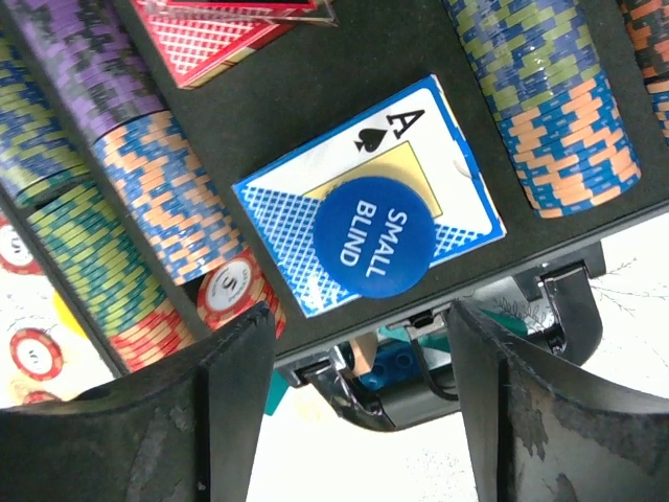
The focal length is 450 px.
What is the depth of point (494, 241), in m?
0.179
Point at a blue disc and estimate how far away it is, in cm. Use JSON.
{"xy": [373, 224], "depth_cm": 17.5}
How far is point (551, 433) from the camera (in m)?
0.069
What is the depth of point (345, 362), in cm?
21.7
